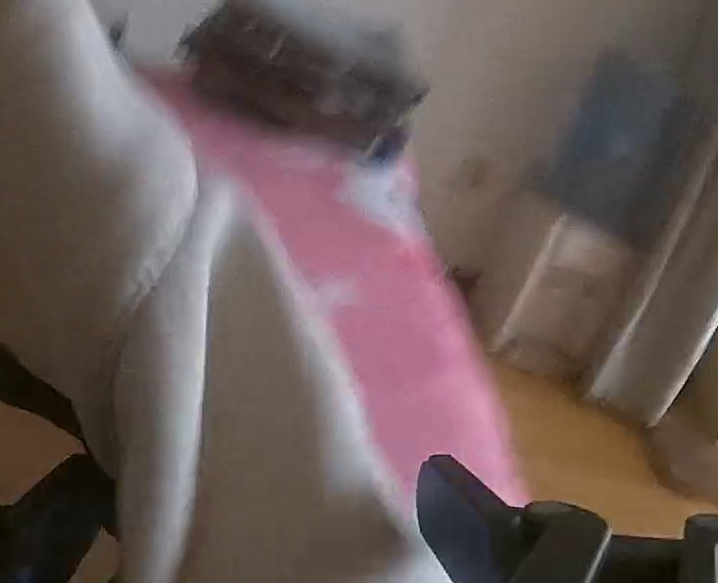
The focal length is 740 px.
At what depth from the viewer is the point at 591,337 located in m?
1.782

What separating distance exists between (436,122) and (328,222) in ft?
3.830

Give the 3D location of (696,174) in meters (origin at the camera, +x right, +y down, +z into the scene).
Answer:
(0.761, -0.258, 1.540)

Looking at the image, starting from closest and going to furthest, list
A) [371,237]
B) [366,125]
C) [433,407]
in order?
1. [433,407]
2. [371,237]
3. [366,125]

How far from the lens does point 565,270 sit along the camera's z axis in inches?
66.94

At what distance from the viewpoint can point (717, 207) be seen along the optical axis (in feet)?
4.994

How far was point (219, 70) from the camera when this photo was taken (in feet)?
2.659

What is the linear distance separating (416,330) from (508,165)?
53.53 inches

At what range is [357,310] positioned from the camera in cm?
55.1

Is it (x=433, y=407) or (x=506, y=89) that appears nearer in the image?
(x=433, y=407)

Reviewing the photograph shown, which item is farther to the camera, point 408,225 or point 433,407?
point 408,225

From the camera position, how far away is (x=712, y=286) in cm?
154.0

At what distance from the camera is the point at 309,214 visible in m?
0.683

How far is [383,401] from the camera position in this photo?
1.495 ft

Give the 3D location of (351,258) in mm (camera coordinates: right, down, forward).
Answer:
(-6, -28, 630)

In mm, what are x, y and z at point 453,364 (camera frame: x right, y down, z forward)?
(69, 52, 536)

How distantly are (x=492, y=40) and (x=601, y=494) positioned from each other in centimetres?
103.8

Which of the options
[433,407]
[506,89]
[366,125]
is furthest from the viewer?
[506,89]

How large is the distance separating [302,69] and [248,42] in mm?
67

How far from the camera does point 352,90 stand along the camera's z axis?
805 millimetres

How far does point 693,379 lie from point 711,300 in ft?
1.275

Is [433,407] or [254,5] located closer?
[433,407]

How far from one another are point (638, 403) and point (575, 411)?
169 mm
